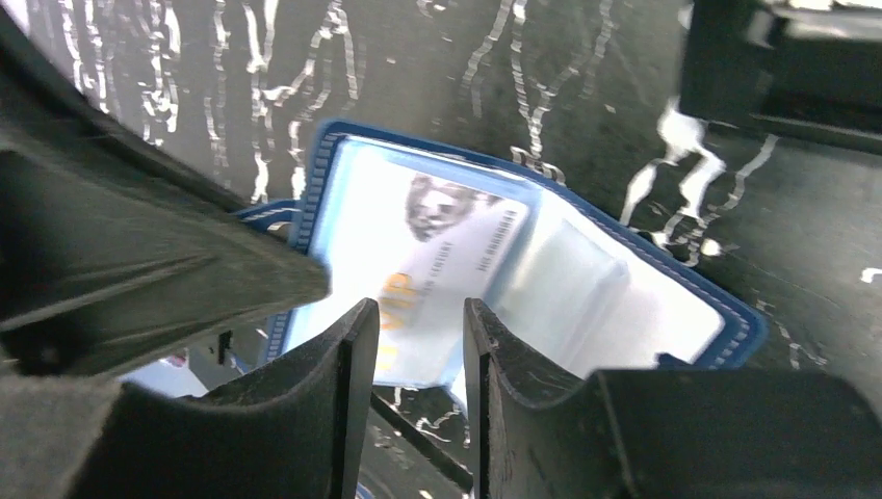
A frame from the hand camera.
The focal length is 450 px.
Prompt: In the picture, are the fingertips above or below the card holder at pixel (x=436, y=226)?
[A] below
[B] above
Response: [A]

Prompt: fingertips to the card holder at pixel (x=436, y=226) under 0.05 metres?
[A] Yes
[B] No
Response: [A]

